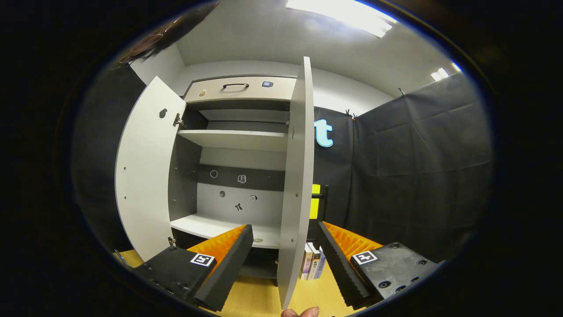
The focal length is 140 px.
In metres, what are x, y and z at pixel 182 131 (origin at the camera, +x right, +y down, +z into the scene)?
(-0.416, -0.142, 0.468)

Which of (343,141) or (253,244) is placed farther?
(343,141)

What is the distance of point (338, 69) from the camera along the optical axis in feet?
6.695

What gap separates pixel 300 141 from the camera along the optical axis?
9.75 inches

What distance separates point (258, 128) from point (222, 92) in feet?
1.060

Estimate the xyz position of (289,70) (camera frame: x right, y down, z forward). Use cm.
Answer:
(12.9, -187.9, 205.4)

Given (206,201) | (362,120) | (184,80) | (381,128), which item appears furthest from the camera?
(184,80)

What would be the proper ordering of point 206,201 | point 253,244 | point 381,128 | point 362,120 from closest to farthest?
point 253,244
point 206,201
point 381,128
point 362,120

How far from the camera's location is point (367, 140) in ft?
3.319

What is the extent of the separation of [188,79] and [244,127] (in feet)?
7.985

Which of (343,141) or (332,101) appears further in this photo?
(332,101)

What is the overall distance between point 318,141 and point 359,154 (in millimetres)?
383

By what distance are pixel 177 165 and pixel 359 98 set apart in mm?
2771

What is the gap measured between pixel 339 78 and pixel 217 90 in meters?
2.574

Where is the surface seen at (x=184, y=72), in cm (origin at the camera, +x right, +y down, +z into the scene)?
(-200.3, -206.7, 178.2)

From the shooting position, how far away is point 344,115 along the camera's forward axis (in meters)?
1.251

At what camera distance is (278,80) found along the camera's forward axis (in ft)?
1.744

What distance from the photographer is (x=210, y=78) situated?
0.498 m

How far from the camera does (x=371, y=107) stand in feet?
6.788

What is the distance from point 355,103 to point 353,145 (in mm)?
1402

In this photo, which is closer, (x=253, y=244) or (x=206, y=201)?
(x=253, y=244)

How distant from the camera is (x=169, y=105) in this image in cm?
35.1

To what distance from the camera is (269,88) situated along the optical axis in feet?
1.689
